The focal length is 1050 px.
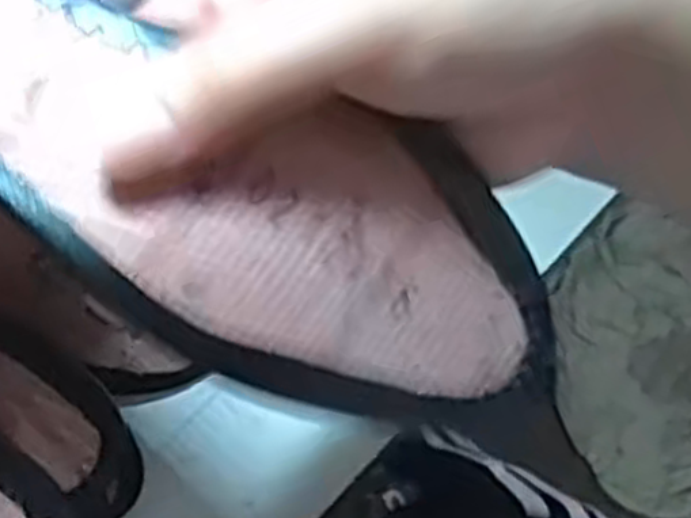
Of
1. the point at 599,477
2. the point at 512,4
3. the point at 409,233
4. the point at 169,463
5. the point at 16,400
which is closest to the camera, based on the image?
the point at 512,4

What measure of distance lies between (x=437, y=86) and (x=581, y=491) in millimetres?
1104

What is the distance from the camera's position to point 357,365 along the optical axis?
24.1 cm

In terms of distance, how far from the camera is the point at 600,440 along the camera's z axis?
49.76 inches

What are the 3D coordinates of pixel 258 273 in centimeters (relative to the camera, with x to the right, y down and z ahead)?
(-1.9, 0.3, 22.9)

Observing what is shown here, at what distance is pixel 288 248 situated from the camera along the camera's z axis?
0.761ft

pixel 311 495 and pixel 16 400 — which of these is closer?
pixel 16 400

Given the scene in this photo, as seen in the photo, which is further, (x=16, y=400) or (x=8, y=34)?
(x=16, y=400)

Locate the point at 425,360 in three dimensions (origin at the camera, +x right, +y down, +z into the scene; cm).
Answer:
(1.7, 2.3, 25.0)

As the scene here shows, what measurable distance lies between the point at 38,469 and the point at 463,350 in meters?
0.17

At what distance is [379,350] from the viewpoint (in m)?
0.24

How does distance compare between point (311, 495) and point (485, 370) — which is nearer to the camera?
point (485, 370)

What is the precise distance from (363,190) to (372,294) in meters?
0.02

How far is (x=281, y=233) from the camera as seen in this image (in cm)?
23.1

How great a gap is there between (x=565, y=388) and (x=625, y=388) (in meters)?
0.07

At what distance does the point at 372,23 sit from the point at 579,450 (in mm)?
1101

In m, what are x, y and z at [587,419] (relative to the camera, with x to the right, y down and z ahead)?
(0.260, 0.178, 1.265)

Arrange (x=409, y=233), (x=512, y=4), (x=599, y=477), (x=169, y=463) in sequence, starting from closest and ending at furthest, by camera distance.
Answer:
(x=512, y=4) < (x=409, y=233) < (x=169, y=463) < (x=599, y=477)

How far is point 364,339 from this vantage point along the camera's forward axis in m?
0.24

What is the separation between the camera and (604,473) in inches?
49.60

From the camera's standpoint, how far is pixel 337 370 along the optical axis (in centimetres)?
23.9

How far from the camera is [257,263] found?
229 millimetres

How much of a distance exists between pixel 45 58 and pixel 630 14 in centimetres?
12.4
